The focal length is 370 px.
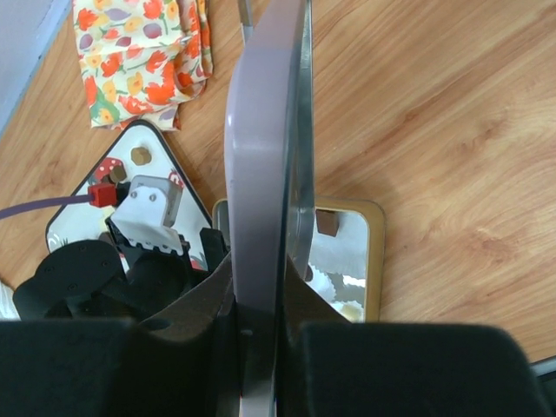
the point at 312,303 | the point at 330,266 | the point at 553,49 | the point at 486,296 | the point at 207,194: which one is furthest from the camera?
the point at 207,194

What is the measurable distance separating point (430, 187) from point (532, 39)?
148 mm

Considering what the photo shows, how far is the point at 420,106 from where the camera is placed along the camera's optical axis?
35.9 centimetres

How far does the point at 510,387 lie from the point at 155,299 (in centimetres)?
33.4

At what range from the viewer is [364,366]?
3.1 cm

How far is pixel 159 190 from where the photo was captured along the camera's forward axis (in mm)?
328

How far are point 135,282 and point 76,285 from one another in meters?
0.08

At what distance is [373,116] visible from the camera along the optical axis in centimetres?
38.1

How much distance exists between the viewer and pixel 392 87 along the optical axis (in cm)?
36.7

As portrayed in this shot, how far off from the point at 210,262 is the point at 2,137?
1.964ft

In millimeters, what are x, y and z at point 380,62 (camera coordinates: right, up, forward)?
(102, 145, 369)

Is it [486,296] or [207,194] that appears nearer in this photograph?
[486,296]

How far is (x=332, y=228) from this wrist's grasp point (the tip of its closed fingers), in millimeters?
261

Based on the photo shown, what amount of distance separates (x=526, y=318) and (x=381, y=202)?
0.17 m

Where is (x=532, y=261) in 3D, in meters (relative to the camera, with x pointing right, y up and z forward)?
(0.231, -0.048, 0.336)

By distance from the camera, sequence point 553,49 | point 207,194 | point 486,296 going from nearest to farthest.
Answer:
point 553,49 < point 486,296 < point 207,194

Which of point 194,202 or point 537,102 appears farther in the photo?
point 194,202

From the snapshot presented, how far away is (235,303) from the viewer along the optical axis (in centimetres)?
8.9

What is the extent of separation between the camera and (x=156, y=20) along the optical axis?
456 mm

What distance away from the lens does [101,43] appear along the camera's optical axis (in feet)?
1.61

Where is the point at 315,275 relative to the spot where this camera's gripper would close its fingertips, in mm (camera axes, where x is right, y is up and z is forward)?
(49, -57, 271)

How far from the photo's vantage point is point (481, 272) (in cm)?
35.8

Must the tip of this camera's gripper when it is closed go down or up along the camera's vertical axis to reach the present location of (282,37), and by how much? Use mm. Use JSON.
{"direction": "up", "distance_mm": 56}

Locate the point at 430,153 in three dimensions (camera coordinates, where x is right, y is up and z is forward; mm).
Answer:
(148, 54, 362)

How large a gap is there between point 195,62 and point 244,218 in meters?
0.42

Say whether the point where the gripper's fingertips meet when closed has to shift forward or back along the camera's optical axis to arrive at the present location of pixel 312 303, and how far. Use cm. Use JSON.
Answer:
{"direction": "back", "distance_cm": 6.1}

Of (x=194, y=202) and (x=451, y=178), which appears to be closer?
(x=451, y=178)
